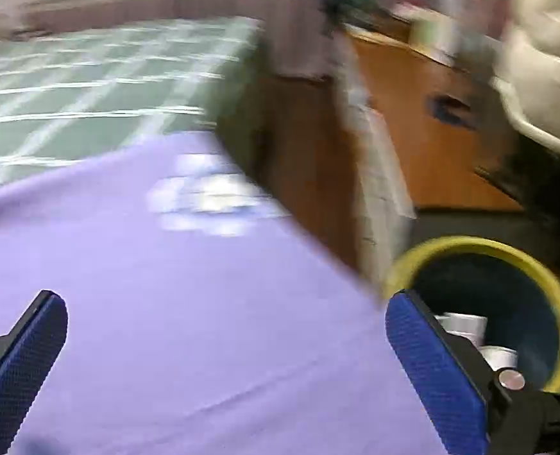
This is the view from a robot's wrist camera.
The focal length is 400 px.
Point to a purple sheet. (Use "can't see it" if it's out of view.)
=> column 161, row 278
